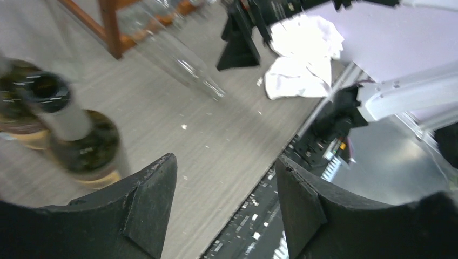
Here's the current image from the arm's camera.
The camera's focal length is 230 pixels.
Describe the whisky bottle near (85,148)'s position with the gripper's fingertips as the reference point: three values x, y, z in centimetres, camera axes x right, y down, z forward.
Answer: (-13.7, -0.1, 7.6)
